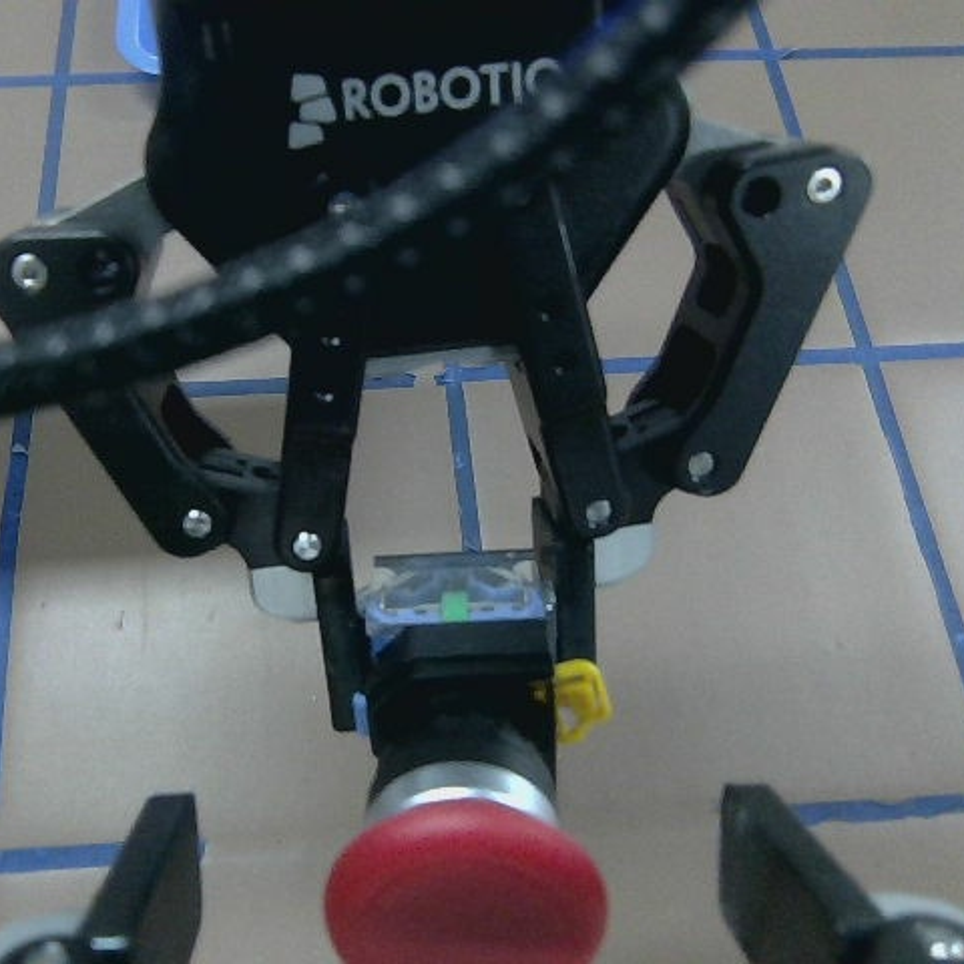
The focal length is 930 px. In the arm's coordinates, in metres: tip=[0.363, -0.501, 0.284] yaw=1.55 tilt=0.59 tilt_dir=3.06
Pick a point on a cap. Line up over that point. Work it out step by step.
Cap: at (466, 900)
Going straight down, the gripper lands at: (454, 818)
Gap right in the picture ≈ -0.003 m
Gap up in the picture ≈ -0.015 m
Picture right, in the arm's axes = (cos(yaw), sin(yaw)) = (cos(1.55), sin(1.55)) = (0.021, 1.000)
Picture up, in the arm's axes = (-sin(yaw), cos(yaw)) = (-1.000, 0.021)
Move = gap right × picture right + gap up × picture up = -0.003 × (0.021, 1.000) + (-0.015) × (-1.000, 0.021) = (0.015, -0.003) m
Target = tip + move = (0.363, -0.501) + (0.015, -0.003) = (0.378, -0.504) m
Distance to move = √(0.015² + (-0.003)²) = 0.015 m
Lined up to begin with (within 0.02 m)? 0.015 < 0.02, so yes
